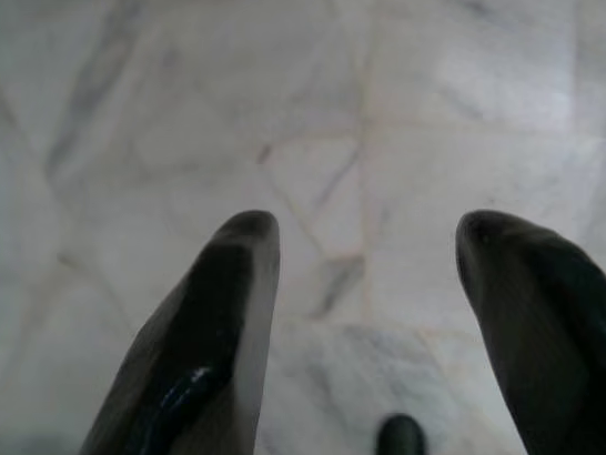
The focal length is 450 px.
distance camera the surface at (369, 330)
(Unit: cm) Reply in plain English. The range from the camera to the surface at (369, 330) is 68.3 cm.
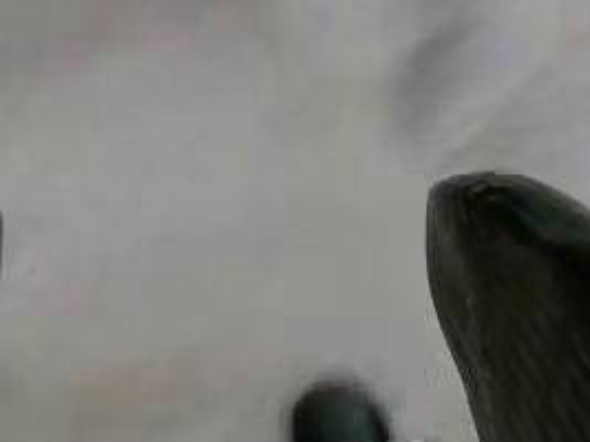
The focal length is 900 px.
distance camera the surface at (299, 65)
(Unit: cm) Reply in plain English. The range from the camera to the surface at (299, 65) is 67.5 cm.
